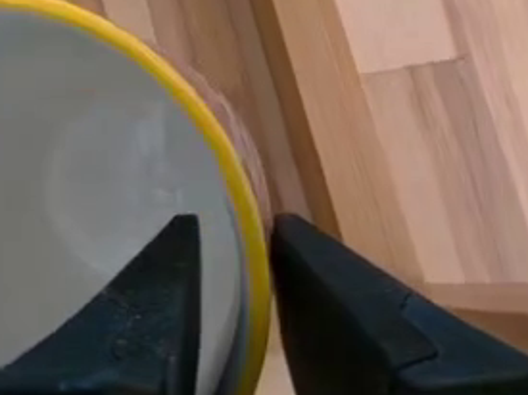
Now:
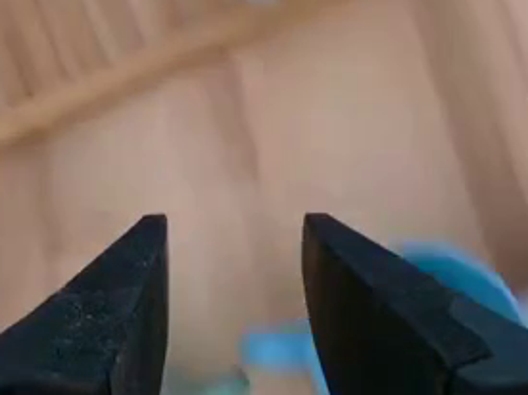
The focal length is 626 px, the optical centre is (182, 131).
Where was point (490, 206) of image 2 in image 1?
out of view
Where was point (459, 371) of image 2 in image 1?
on the gripper
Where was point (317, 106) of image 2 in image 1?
out of view
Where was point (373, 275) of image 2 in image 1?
on the gripper
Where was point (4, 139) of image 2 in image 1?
out of view
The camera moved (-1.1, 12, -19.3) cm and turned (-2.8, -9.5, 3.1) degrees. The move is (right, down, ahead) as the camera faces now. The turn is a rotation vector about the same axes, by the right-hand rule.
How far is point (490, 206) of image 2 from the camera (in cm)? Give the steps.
Same point in image 1: out of view, so can't triangulate
Depth by eye ≈ 34.2 cm
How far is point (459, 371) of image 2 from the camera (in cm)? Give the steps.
Same point in image 1: it moves with the camera, so can't triangulate
Depth by eye ≈ 5.9 cm
